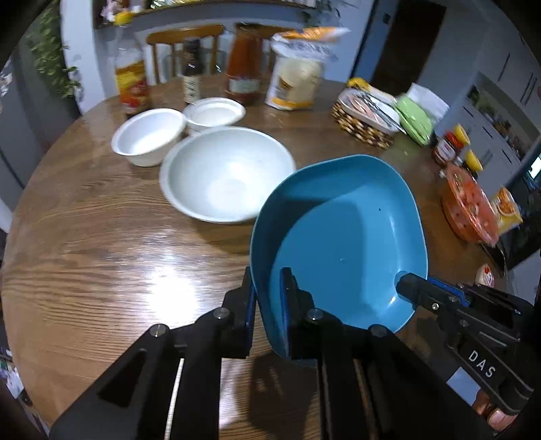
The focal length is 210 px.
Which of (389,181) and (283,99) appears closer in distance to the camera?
(389,181)

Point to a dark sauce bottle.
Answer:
(191, 79)

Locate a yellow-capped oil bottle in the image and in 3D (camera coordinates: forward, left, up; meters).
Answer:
[130,83], at (0.236, 0.245, 0.239)

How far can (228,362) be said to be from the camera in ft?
0.512

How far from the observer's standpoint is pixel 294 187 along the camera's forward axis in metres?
0.128

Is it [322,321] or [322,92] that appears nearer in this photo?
[322,321]

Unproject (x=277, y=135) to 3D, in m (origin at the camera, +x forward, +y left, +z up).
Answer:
(0.342, -0.011, 0.150)

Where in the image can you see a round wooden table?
(84, 237)

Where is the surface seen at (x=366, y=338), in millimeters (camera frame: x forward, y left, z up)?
(65, -37, -46)

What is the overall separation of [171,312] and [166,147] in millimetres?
208

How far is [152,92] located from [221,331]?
1.971ft

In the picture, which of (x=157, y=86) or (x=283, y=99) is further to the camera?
(x=157, y=86)

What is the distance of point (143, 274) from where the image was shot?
0.187 metres

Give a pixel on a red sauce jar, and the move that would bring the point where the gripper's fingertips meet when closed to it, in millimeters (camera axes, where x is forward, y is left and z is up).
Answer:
[243,72], offset (188, 52, 316)

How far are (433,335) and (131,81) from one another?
60.6 cm

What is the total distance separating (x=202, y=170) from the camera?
24.3 cm

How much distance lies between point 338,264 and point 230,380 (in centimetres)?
14.3

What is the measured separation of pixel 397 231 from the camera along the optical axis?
0.457 ft

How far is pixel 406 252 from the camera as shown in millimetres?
134

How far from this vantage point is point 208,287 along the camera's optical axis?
0.193 m

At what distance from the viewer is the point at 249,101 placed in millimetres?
380
